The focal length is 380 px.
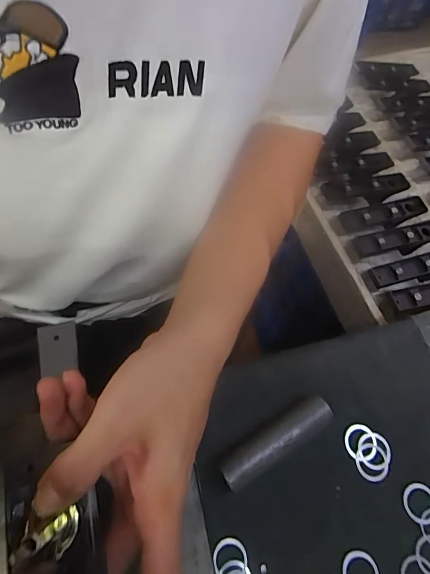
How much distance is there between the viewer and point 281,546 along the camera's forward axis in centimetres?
28.5

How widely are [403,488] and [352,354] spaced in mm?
104

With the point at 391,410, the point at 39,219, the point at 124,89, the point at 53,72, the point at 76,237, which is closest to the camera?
the point at 53,72

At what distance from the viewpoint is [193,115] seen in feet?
0.714

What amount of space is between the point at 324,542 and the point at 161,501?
154 mm

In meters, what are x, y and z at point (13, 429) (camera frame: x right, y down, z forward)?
(-0.151, 0.106, 0.289)

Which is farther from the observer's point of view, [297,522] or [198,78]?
[297,522]

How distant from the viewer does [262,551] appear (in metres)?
0.282

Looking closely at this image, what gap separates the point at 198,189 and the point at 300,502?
24.0cm

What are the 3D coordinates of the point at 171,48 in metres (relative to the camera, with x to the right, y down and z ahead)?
(-0.023, -0.123, 0.187)

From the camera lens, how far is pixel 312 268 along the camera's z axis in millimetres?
609

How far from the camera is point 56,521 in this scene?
21.4 centimetres

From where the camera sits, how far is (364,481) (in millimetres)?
304

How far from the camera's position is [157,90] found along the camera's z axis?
20.1 centimetres

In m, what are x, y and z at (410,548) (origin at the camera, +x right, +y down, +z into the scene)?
(0.141, 0.187, 0.292)

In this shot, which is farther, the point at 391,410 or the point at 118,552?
the point at 391,410

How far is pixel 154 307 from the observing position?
47.0 centimetres

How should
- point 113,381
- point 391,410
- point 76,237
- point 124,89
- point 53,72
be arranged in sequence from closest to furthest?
point 53,72 → point 124,89 → point 113,381 → point 76,237 → point 391,410

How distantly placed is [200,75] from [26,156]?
0.349 feet

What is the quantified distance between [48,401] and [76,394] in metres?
0.017

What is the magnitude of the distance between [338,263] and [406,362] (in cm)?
22.6

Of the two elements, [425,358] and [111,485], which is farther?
[425,358]

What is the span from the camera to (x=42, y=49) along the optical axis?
16.3 centimetres
